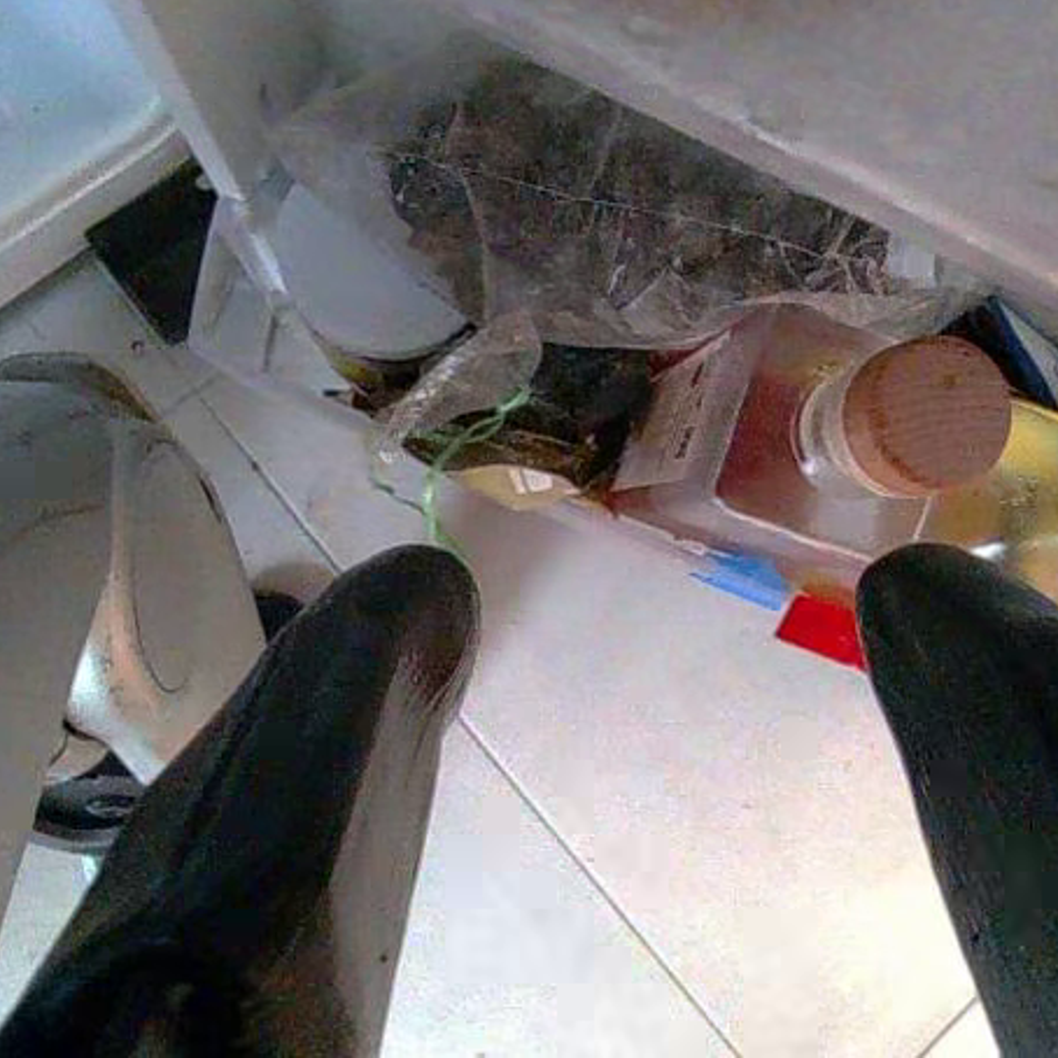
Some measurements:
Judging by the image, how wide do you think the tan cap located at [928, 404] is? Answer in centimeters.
about 3.4 cm
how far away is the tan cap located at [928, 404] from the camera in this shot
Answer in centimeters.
about 19.2 cm
